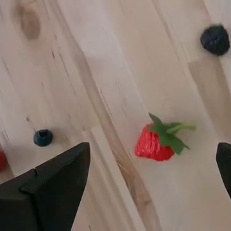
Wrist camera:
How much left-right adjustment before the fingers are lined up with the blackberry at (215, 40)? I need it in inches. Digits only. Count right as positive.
2

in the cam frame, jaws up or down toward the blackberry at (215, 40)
up

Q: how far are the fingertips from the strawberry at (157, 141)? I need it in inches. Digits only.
2

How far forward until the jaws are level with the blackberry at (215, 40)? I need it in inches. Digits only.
4

